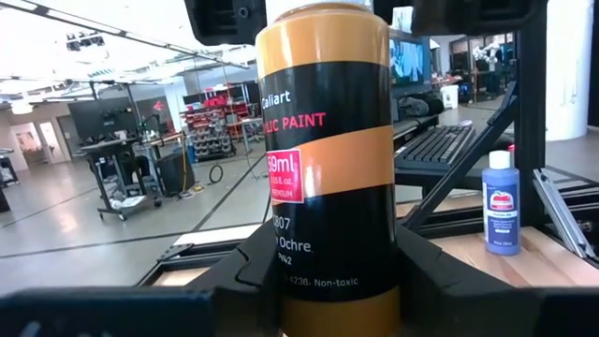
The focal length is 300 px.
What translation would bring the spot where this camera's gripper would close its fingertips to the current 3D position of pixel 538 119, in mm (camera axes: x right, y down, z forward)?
(371, -103, 374)

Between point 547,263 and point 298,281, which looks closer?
point 298,281

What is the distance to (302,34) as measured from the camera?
6.7 centimetres

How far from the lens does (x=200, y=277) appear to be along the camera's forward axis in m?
0.063

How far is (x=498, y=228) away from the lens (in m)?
0.479

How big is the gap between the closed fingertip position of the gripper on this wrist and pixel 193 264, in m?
0.583

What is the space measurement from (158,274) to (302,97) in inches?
25.76

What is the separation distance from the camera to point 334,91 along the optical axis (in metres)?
0.068

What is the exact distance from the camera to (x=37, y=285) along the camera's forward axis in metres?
2.470

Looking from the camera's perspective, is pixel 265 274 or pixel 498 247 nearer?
pixel 265 274

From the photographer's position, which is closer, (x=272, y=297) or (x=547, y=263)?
(x=272, y=297)

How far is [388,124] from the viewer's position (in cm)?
7.5

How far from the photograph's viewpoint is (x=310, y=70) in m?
0.068

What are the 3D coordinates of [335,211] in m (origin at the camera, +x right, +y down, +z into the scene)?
(0.008, 0.009, 0.070)

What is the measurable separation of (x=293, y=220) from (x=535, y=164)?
0.592 metres

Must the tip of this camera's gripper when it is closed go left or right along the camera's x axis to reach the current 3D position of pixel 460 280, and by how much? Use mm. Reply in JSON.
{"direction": "right", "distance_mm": 21}

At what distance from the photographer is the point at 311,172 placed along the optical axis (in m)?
0.070

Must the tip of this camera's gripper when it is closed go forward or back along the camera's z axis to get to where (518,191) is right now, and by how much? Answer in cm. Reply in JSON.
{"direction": "forward", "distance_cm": 34.9}

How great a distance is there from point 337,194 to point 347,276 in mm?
19

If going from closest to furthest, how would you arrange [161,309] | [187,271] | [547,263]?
1. [161,309]
2. [547,263]
3. [187,271]

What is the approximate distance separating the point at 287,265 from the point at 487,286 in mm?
43

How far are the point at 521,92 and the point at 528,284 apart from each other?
0.951 ft

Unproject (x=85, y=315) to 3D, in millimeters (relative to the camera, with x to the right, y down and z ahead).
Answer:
(-26, 17, 36)

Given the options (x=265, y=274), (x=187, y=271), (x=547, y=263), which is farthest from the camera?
(x=187, y=271)

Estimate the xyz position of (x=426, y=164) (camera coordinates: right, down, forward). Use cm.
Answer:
(31.0, -1.7, 75.5)

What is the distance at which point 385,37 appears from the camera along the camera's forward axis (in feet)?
0.242

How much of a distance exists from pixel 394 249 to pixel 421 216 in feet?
1.706
